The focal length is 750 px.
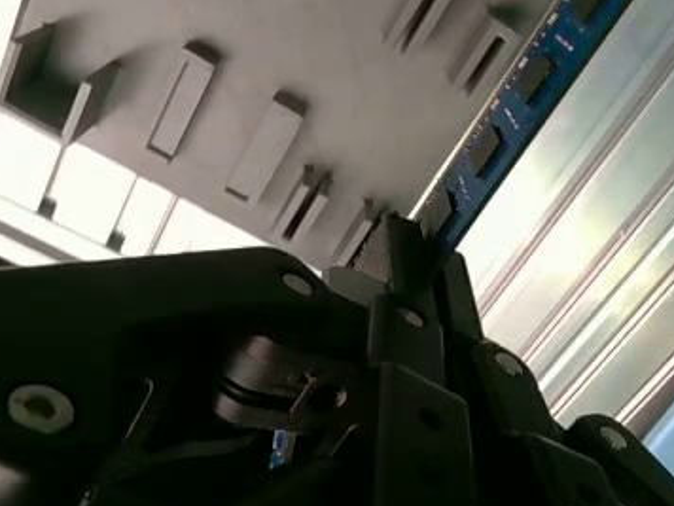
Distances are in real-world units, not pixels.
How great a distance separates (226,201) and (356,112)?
0.273ft

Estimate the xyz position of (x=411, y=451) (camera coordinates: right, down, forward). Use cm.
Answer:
(0.9, 2.3, 8.5)

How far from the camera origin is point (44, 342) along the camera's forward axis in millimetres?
81

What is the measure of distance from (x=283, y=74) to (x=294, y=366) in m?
0.285

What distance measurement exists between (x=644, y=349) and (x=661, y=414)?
50mm

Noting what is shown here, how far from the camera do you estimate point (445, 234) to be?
15.7 cm

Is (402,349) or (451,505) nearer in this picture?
(451,505)

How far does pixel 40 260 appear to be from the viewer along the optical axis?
0.430 m

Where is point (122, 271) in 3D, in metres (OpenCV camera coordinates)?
(-0.028, 0.003, 0.098)

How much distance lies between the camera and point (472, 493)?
0.274 feet

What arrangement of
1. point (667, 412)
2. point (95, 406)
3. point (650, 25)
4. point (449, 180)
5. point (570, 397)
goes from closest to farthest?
point (95, 406), point (449, 180), point (650, 25), point (667, 412), point (570, 397)

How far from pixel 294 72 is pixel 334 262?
9.9cm

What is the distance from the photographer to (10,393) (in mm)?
73

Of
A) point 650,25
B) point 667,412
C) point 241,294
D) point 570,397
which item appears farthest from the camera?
point 570,397

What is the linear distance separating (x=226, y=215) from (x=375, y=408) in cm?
32.0

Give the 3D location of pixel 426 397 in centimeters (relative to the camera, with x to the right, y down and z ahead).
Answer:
(1.2, 1.9, 9.7)

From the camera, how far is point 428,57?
0.365m

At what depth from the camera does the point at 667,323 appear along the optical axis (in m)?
0.425

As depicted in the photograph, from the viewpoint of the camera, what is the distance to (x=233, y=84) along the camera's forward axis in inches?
14.79

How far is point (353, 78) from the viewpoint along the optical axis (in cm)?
37.1

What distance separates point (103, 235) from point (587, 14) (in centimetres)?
33.0

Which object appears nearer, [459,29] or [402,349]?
[402,349]

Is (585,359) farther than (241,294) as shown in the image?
Yes
